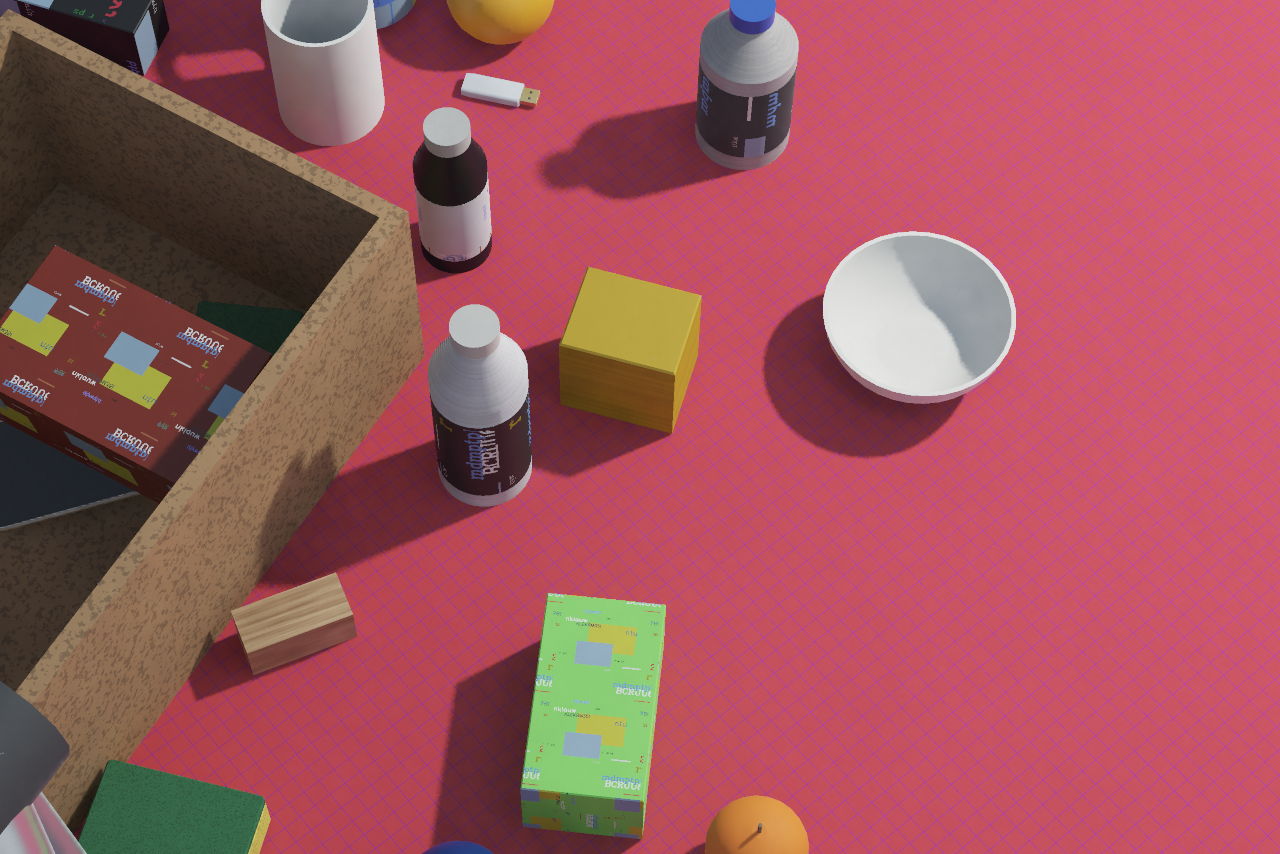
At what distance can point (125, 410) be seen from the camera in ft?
5.146

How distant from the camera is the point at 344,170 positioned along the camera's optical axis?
5.879 ft

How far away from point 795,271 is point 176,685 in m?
0.497

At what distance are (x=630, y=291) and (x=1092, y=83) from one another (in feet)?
1.327

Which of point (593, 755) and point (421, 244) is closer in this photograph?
point (593, 755)

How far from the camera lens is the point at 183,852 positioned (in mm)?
1513

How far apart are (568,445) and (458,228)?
16.0 centimetres

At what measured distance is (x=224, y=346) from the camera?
158.2 centimetres

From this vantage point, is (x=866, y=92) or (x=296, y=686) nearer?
(x=296, y=686)

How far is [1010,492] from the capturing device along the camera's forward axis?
167.6 cm

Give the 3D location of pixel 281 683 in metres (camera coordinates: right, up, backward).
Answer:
(-0.221, -0.158, -1.604)

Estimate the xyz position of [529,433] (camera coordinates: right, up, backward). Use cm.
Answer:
(-6.9, -0.4, -163.3)

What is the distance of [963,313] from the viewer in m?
1.730

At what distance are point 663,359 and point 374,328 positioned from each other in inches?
7.13

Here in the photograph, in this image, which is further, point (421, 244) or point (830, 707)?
point (421, 244)

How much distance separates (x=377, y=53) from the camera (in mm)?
1765

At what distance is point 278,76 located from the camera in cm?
175.7
